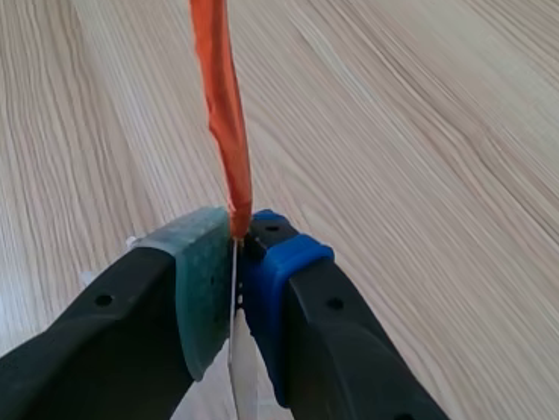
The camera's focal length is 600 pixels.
Camera-wise, the point at (412, 338) or the point at (282, 146), which is closer?
[A] the point at (412, 338)
[B] the point at (282, 146)

[A] the point at (412, 338)

Range to the point at (138, 196)?
[A] 78 centimetres
[B] 8 centimetres
[C] 17 centimetres
[D] 36 centimetres

[D] 36 centimetres

What's the front-to-back distance from the point at (518, 328) to the point at (176, 185), relative to the camera?
[A] 4 centimetres
[B] 8 centimetres
[C] 17 centimetres

[B] 8 centimetres

